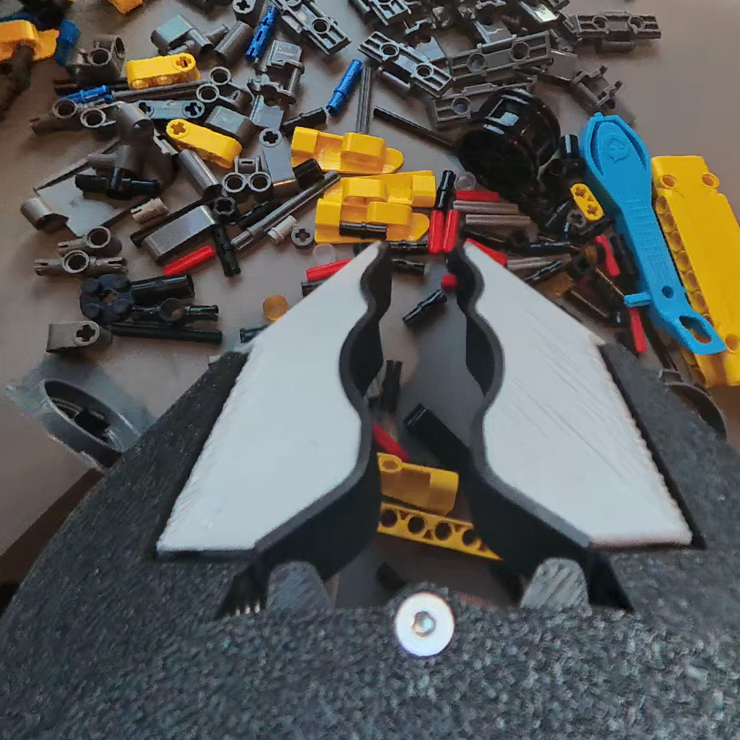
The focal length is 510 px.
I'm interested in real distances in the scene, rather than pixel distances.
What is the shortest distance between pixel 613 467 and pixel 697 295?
0.122 metres

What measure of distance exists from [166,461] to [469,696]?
0.168ft

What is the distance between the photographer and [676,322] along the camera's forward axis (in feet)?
0.503

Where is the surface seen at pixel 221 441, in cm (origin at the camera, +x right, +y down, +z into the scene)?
(-2.2, 1.0, 8.2)

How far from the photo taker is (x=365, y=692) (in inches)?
2.04

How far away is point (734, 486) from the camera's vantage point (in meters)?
0.068

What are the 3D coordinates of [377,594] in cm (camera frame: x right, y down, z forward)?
(0.4, 6.2, 15.6)

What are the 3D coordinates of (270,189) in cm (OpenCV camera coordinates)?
(-3.3, -6.1, 16.6)

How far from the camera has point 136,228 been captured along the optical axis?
17.0cm

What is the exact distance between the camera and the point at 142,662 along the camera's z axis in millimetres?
56

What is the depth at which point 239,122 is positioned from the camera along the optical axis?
169mm

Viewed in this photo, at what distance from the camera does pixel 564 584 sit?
0.198 feet

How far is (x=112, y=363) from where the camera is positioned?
16.4 centimetres

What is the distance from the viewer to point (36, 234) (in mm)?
169
